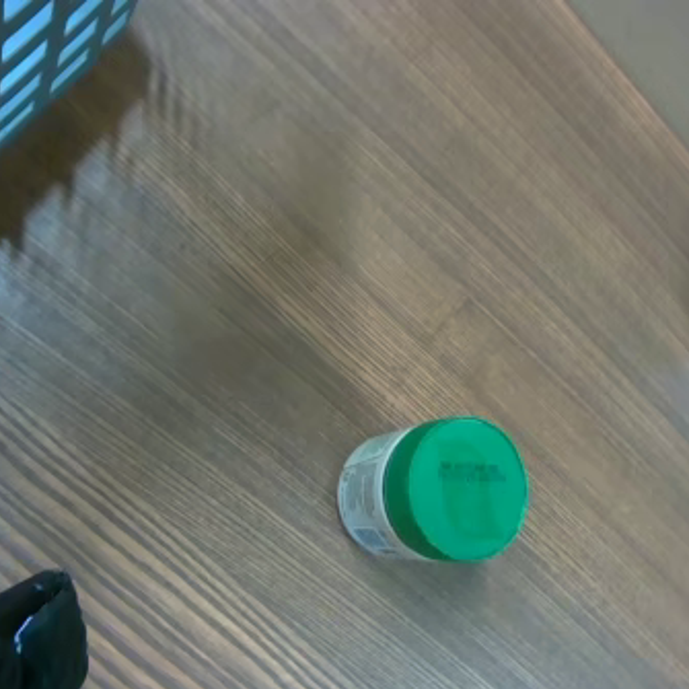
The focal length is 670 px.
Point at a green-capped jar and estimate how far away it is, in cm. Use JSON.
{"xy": [434, 482], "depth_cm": 29.7}
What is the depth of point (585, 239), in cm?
49.7
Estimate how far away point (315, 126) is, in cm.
40.7
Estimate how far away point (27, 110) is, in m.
0.281
